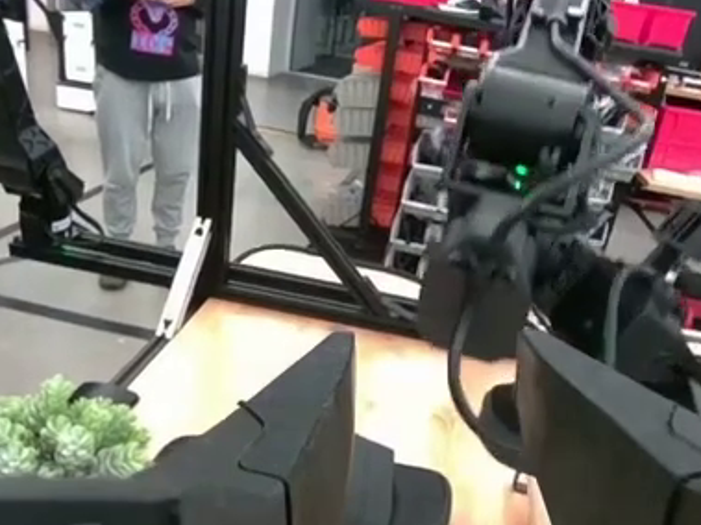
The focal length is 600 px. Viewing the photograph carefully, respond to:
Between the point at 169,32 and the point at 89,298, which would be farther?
the point at 89,298

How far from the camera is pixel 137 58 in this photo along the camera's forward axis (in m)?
1.931

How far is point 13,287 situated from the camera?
7.793ft

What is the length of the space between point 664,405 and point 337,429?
0.042 metres

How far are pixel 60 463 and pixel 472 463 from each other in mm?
359

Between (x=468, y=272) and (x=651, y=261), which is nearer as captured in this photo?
(x=468, y=272)

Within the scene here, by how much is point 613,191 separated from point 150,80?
1627 mm

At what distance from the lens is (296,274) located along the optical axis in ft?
2.708

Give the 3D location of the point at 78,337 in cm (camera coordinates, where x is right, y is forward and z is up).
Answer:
(-94.6, 212.4, -26.0)

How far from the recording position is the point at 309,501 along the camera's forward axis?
6.8 cm

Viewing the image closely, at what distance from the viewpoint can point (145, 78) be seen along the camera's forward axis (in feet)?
6.494

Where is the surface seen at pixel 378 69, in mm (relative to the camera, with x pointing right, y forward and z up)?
(119, 2527, 823)

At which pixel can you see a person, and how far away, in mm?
(148, 28), 1878 mm

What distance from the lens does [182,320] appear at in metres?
0.705

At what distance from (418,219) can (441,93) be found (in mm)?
538

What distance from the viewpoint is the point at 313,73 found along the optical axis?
4.766 meters

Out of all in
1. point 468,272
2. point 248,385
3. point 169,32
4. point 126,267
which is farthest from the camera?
point 169,32

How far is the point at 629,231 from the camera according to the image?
11.752 ft
